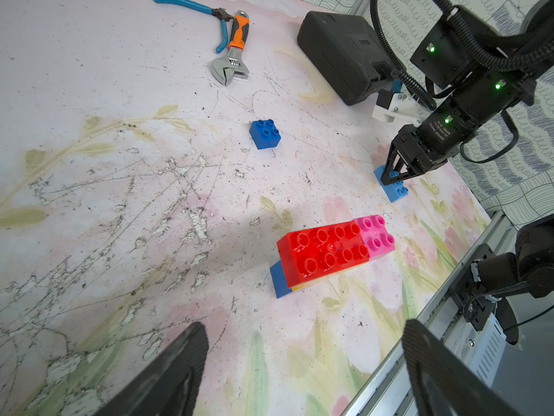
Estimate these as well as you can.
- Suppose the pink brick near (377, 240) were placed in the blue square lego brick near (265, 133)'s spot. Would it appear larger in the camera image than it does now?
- No.
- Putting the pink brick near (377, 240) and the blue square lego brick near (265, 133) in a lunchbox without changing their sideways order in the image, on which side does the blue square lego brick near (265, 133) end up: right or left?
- Left.
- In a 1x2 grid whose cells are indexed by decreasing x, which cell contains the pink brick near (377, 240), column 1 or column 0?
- Column 0.
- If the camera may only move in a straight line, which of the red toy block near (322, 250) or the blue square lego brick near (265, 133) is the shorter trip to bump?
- The red toy block.
